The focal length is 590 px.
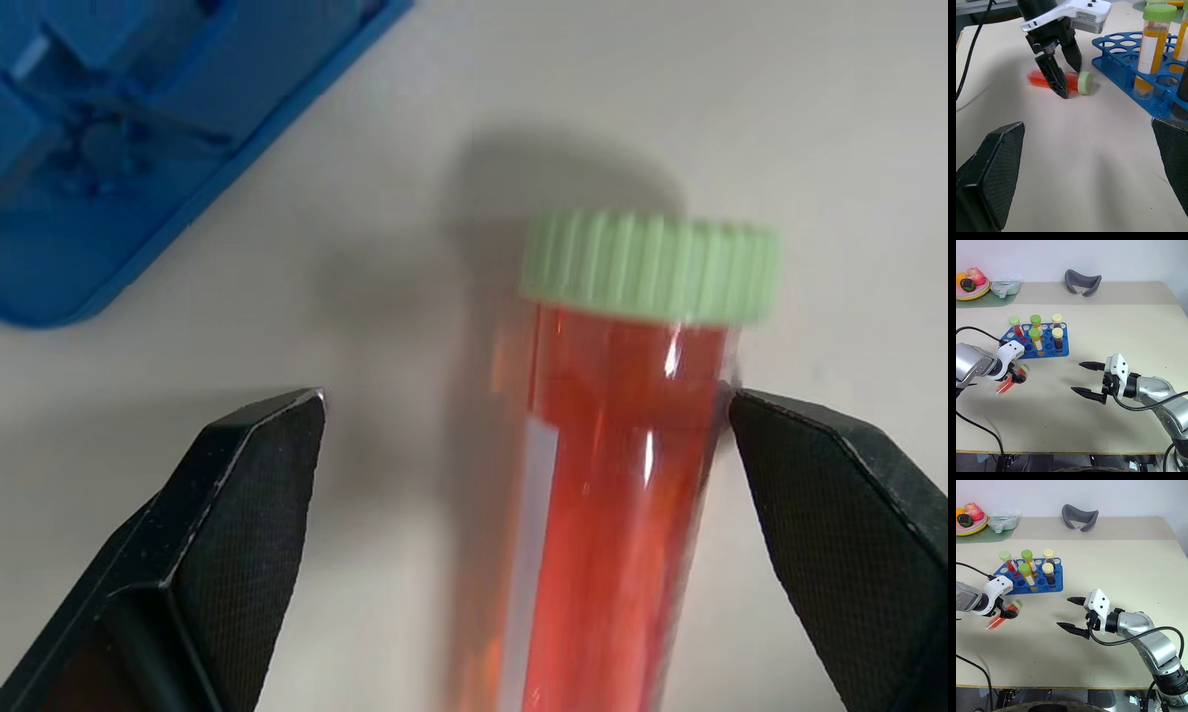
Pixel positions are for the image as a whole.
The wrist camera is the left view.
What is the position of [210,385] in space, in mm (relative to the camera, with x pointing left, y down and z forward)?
(47, 5, 104)

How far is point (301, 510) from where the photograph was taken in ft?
0.292

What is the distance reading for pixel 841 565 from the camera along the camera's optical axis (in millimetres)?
70

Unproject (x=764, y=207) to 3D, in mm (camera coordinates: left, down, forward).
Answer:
(-48, -25, 96)

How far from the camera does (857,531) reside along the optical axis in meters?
0.068

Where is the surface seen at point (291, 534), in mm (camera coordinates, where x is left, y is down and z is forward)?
(26, 25, 84)

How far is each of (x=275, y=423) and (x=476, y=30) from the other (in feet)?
0.222

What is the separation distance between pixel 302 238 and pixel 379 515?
2.04 inches

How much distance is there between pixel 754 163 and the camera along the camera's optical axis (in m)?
0.095

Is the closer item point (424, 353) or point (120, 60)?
point (120, 60)

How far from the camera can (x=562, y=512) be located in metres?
0.090

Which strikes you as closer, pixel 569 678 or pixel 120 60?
pixel 120 60

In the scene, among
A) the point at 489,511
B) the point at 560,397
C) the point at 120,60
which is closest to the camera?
the point at 120,60

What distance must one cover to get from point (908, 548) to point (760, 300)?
40 mm

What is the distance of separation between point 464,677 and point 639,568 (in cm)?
5.3

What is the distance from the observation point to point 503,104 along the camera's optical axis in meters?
0.094

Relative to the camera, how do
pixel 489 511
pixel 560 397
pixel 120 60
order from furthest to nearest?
pixel 489 511
pixel 560 397
pixel 120 60

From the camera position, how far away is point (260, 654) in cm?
7.2

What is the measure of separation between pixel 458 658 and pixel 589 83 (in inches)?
4.34

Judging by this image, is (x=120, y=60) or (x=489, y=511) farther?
(x=489, y=511)

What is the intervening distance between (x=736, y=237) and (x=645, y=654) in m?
0.067

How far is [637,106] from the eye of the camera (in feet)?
0.307

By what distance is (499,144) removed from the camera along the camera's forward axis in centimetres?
9.5
